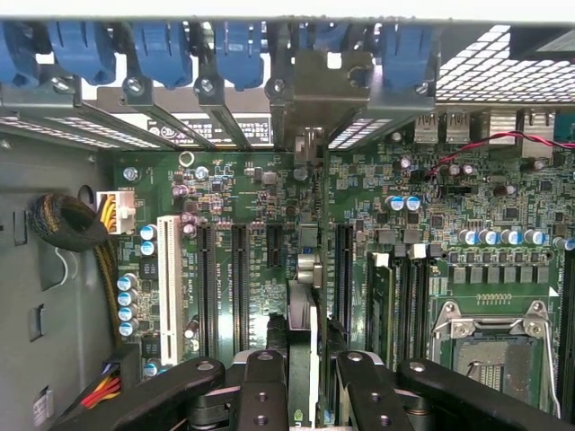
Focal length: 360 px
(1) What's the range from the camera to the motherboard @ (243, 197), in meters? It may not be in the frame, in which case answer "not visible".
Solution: 0.211
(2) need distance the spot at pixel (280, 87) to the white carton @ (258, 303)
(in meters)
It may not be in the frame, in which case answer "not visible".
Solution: not visible
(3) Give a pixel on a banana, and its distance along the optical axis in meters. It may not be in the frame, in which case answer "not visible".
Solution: not visible
